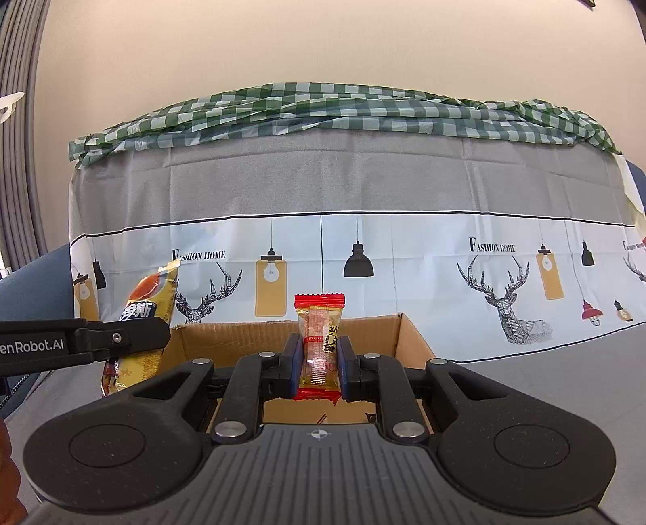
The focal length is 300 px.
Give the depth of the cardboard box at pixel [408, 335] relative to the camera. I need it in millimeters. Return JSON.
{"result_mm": 326}

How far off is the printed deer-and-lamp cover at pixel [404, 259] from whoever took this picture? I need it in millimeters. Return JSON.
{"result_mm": 570}

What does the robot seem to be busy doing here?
It seems to be handling small snack packets over an open cardboard box, perhaps packing or unpacking them.

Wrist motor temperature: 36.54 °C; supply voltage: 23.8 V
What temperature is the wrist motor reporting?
36.54 °C

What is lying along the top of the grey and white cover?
A green and white checked cloth is draped along the top of it.

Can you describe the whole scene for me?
A black gripper holds a small red and yellow packet in front of an open cardboard box, while a second gripper on the left holds another yellow packet. Behind them is a grey cover with a white band of printed deer and hanging lamps, topped with a checked cloth. A plain beige wall fills the background.

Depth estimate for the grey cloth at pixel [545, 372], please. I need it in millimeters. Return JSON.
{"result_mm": 381}

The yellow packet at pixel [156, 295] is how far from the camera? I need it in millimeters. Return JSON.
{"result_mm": 163}

